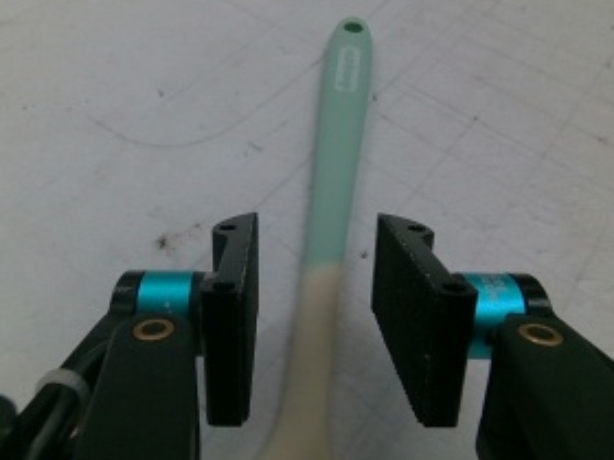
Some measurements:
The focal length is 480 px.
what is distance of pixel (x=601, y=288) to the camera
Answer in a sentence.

It's 5.1 inches away.

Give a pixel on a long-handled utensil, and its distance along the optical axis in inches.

(x=334, y=167), 5.3 inches

